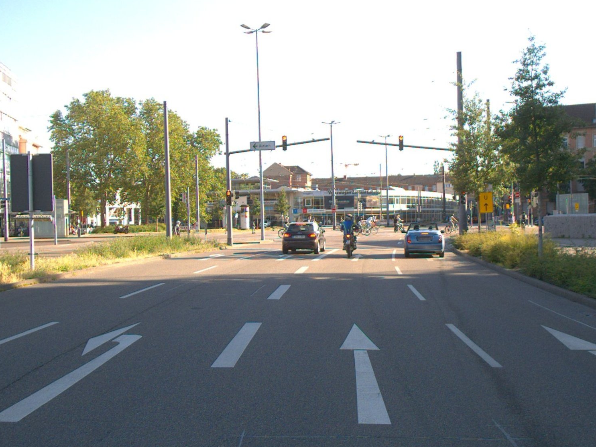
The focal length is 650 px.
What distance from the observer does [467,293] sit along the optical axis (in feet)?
45.3

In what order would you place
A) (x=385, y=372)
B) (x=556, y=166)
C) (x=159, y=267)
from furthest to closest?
(x=159, y=267) > (x=556, y=166) > (x=385, y=372)

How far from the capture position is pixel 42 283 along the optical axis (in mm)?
16052

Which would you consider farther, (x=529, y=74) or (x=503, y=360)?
(x=529, y=74)

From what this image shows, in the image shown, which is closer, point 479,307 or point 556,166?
point 479,307

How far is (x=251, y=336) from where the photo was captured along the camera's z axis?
345 inches

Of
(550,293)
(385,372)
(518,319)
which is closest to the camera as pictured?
(385,372)

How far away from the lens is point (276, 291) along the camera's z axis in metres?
14.4

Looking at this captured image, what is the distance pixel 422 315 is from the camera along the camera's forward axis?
1055cm

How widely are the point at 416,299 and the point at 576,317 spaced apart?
3314 millimetres

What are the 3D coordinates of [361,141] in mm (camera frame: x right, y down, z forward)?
(3781, -4617, 38388)

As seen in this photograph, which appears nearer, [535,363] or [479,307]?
[535,363]

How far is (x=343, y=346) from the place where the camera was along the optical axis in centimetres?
804

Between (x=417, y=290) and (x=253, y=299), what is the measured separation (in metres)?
3.87

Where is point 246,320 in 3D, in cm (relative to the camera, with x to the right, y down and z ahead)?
(-81, 145, 1028)

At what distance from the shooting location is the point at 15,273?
1653 cm

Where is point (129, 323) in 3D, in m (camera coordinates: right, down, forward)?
(-2.59, 1.46, 10.01)

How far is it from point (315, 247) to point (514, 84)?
13.1 metres

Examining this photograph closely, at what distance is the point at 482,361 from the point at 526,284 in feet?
29.8

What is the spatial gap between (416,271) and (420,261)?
459 cm

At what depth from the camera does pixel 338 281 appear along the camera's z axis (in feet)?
54.6

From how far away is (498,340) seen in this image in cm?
846

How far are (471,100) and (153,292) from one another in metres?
20.3
